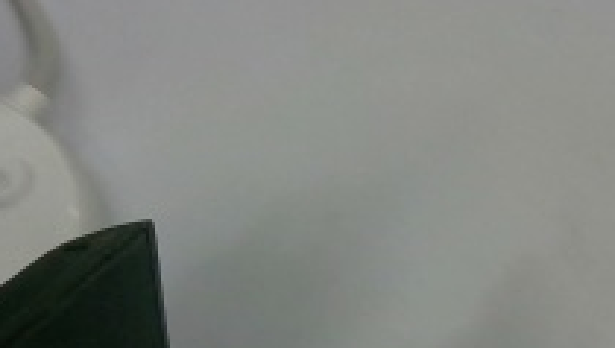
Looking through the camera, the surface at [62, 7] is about 0.281 m away.
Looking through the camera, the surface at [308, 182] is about 0.229 m away.
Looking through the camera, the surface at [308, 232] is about 0.217 m away.
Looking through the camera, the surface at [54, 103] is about 0.251 m away.
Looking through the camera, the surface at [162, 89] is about 0.255 m away.
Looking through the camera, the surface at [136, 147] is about 0.239 m away.
